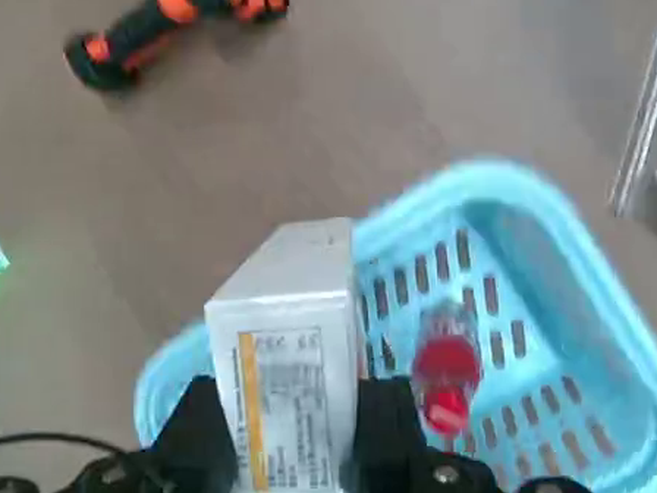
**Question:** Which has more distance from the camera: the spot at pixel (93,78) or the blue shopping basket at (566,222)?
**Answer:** the spot at pixel (93,78)

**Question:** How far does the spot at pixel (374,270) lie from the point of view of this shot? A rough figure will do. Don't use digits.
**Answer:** fifty-three centimetres

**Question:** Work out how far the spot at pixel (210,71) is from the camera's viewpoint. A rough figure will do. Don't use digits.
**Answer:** fifty-four centimetres

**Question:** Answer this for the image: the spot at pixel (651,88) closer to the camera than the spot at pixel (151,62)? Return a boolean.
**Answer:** true

